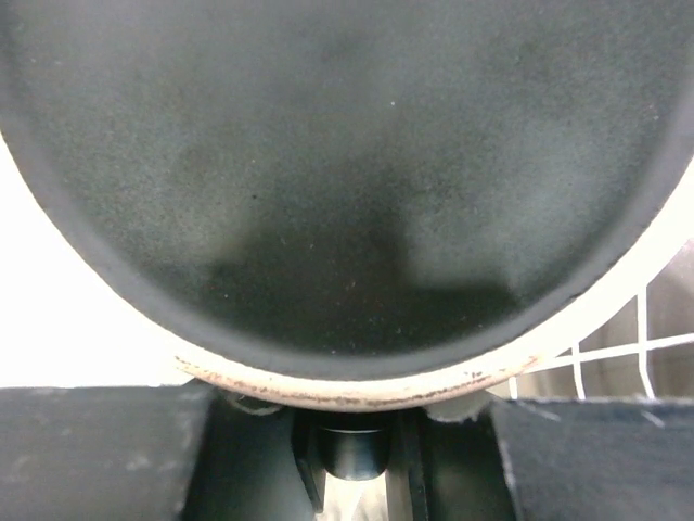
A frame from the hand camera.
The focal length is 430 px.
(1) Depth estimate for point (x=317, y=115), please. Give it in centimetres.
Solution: approximately 6.2 cm
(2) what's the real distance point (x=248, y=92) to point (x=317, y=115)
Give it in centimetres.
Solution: approximately 1.1 cm
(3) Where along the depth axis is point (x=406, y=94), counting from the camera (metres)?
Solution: approximately 0.062 m
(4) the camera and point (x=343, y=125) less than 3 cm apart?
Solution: no
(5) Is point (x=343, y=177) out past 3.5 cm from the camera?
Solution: yes
